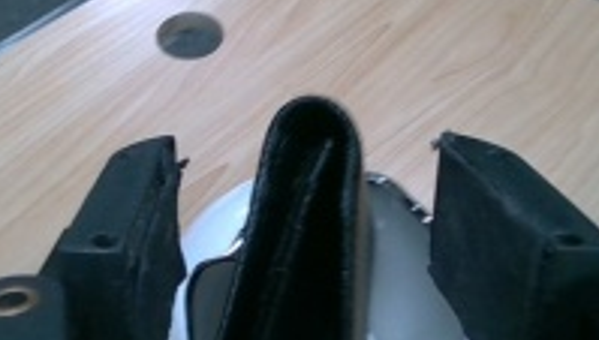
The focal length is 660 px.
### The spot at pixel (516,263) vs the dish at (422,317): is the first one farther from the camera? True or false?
false

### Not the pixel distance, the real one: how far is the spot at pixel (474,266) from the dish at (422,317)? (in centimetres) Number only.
23.0

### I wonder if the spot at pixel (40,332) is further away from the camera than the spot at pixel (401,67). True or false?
false

